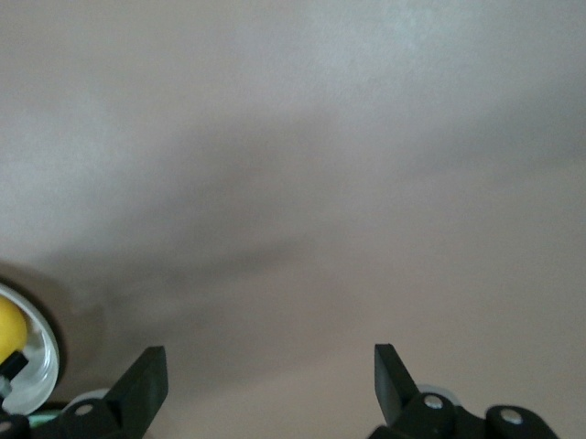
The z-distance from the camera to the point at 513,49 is 12.3 in.
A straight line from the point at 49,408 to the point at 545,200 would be 24.9 in long.
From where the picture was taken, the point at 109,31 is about 12.3 in away.
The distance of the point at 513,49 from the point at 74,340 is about 22.0 in.
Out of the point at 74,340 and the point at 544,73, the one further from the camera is the point at 74,340.
